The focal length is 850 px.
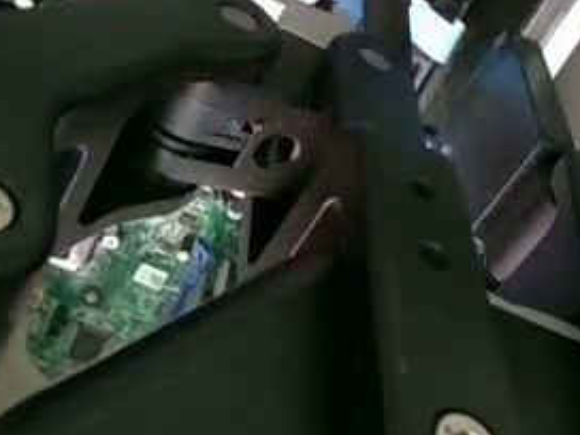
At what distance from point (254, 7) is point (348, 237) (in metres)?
0.041

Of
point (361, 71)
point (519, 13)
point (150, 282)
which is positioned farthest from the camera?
point (150, 282)

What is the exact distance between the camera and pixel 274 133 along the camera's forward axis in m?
0.113

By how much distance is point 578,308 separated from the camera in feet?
0.332

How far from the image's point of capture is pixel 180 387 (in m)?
0.070

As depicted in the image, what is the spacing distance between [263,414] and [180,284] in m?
0.330

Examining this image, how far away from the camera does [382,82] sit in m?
0.110

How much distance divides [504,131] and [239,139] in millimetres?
48

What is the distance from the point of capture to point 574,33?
16.7cm

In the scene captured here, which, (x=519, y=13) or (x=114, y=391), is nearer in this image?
(x=114, y=391)

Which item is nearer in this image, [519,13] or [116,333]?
[519,13]

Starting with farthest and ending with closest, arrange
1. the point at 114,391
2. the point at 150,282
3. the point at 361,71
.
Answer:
1. the point at 150,282
2. the point at 361,71
3. the point at 114,391

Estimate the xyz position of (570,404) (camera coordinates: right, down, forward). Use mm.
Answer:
(28, 19, 85)

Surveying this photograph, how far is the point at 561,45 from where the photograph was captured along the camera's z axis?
0.556 ft

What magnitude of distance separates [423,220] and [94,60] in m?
0.038

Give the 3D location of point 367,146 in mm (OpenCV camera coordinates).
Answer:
(9, -8, 95)

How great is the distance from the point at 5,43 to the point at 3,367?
3.3 cm

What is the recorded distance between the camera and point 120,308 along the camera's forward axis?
41.0 centimetres

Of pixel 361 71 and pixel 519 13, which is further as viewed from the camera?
pixel 519 13

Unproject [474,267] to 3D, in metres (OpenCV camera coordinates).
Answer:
(0.018, 0.005, 0.084)

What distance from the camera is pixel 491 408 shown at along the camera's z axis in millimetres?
71

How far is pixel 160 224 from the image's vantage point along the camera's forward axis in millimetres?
379

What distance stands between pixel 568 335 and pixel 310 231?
0.032 m
